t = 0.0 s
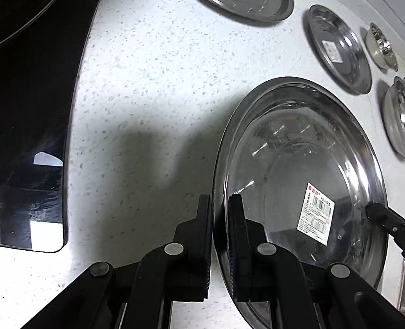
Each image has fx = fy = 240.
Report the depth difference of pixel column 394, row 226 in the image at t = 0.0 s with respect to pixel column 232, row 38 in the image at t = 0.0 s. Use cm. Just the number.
-8.5
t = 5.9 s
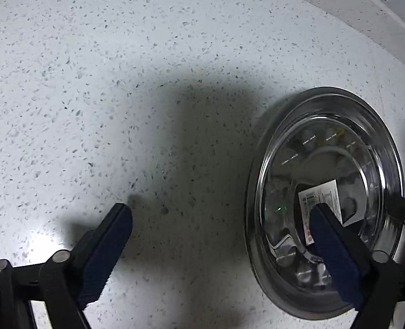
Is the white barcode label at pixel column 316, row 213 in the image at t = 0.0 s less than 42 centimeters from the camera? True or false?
True.
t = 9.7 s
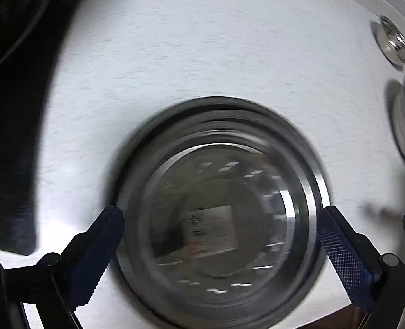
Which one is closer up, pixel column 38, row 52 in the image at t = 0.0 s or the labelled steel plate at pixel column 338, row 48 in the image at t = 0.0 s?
pixel column 38, row 52 in the image at t = 0.0 s
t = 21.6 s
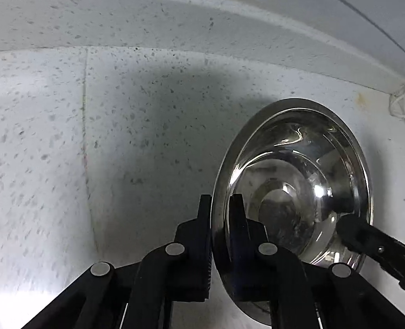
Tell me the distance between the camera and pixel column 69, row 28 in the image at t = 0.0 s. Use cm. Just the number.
17.9
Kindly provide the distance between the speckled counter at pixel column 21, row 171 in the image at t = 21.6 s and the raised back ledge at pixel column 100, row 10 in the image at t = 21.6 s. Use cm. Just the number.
9.9
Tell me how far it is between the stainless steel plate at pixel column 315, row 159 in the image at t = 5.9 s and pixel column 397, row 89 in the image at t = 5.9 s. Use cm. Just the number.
21.7
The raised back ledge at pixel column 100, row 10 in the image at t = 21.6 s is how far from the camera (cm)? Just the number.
11.2
